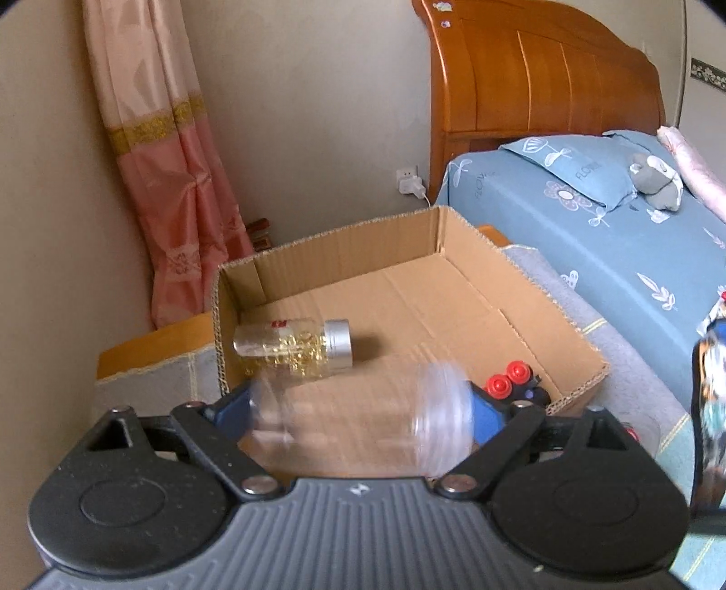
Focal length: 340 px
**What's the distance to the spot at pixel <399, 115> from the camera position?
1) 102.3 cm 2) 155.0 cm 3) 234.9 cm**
1

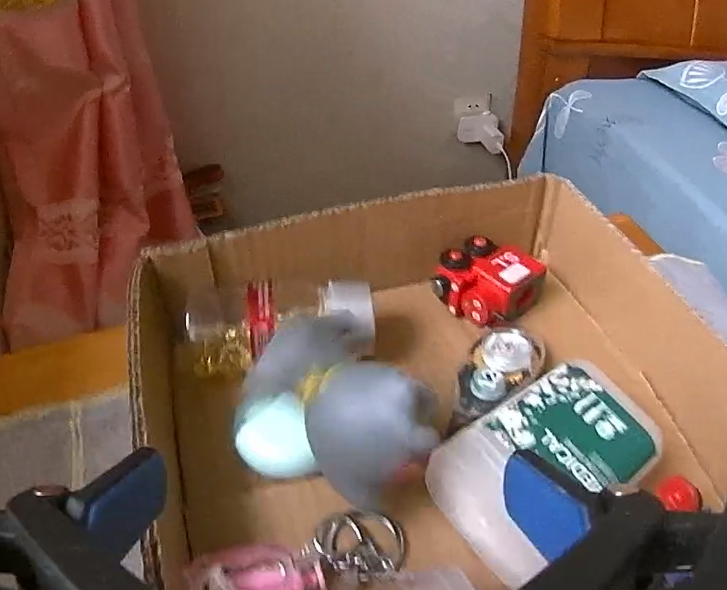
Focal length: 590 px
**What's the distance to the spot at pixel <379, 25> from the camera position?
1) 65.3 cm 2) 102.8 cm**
2

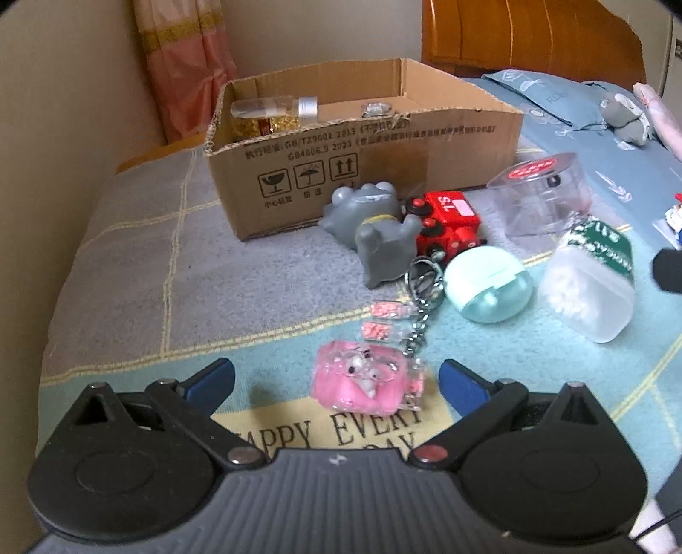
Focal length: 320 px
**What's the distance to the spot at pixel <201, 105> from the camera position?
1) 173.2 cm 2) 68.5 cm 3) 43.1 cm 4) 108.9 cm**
2

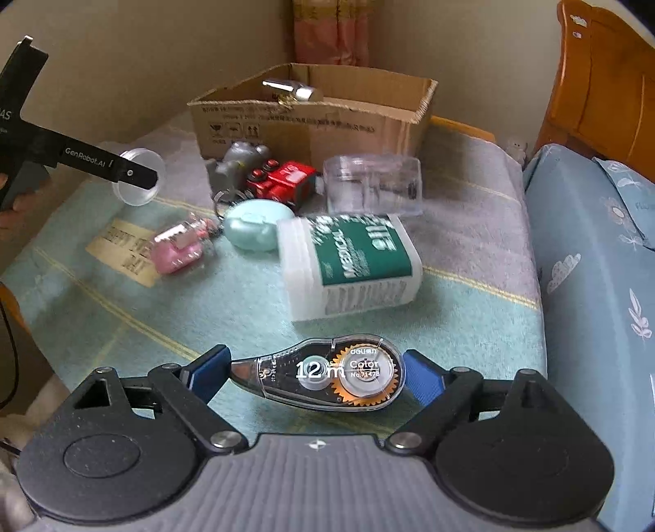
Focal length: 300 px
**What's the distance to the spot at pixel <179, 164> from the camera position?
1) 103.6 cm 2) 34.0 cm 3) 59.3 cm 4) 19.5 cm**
2

